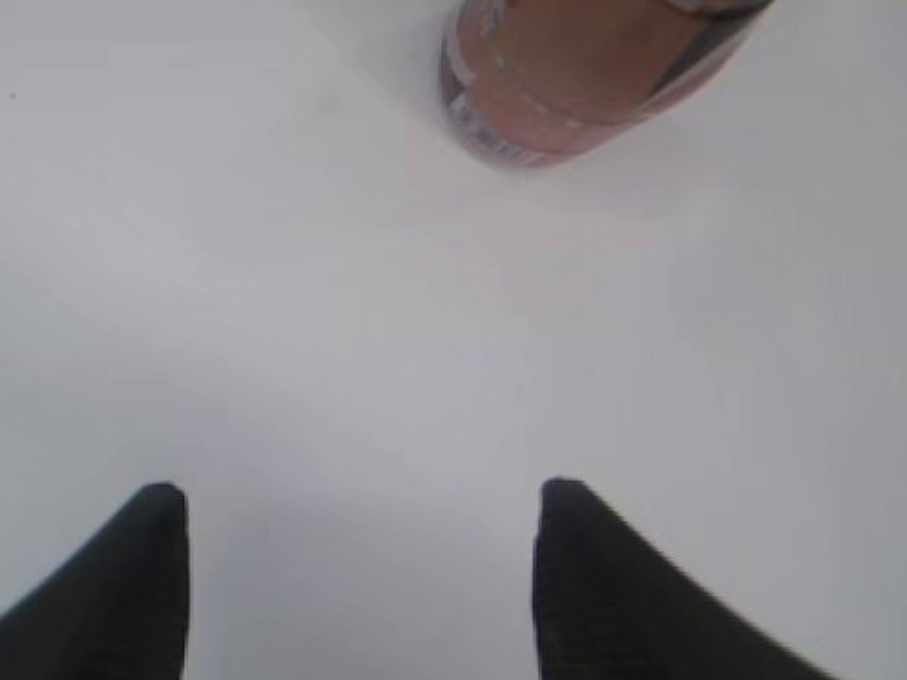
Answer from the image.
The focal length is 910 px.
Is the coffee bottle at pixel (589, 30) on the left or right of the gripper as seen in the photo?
right
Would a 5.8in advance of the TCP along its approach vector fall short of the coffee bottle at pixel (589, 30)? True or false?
false
